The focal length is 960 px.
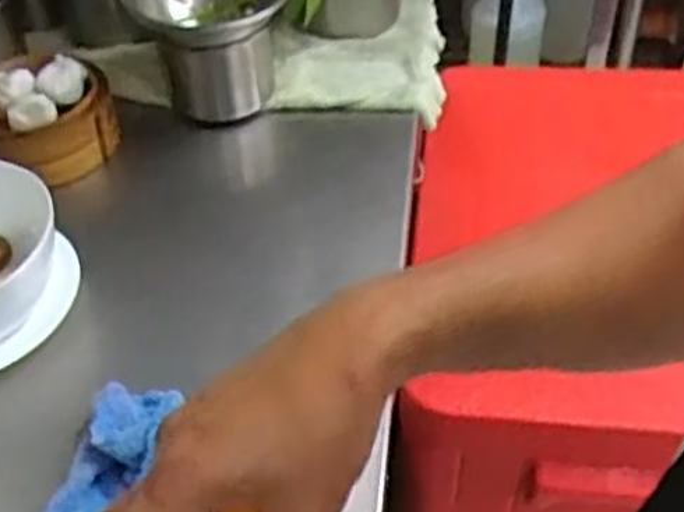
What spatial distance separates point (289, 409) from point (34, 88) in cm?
67.2

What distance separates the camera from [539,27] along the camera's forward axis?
220.9 cm

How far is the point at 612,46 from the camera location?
2.13 meters

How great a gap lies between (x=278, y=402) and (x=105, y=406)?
0.31 meters

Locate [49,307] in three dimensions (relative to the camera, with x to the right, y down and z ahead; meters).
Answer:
(-0.240, 0.042, 0.767)

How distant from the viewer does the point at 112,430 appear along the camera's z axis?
0.64 meters

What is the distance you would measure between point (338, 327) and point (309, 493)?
0.07 meters

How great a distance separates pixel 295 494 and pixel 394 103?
0.66 meters

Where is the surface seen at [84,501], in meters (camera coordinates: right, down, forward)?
(-0.175, 0.167, 0.627)

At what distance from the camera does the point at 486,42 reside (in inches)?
85.55

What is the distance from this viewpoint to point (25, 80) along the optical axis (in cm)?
94.1

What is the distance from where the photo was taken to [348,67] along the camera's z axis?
103.0cm

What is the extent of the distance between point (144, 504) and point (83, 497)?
0.28 m

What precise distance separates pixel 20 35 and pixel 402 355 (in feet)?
2.71

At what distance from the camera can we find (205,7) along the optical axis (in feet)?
3.20

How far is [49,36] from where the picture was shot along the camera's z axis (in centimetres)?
110.3

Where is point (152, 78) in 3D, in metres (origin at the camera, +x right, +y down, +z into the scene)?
(-0.208, -0.192, 1.051)

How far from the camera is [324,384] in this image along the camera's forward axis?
38.5 centimetres
